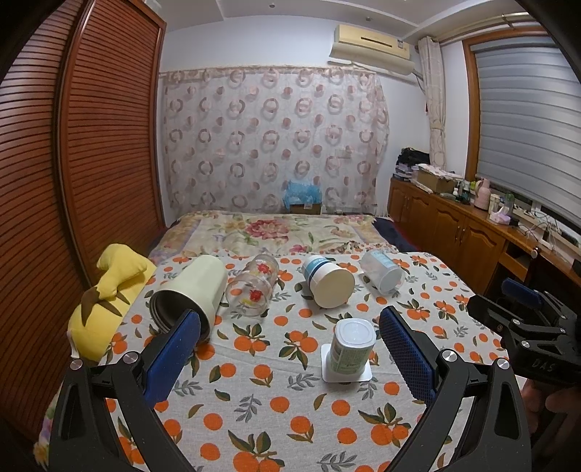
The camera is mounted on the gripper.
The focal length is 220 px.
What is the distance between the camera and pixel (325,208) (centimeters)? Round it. 227cm
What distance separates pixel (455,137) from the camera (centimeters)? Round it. 152cm
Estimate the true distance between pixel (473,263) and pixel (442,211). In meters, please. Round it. 0.50m
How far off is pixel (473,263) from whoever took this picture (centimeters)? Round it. 112cm
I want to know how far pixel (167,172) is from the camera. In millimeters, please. 1972mm
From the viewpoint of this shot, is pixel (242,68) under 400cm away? yes
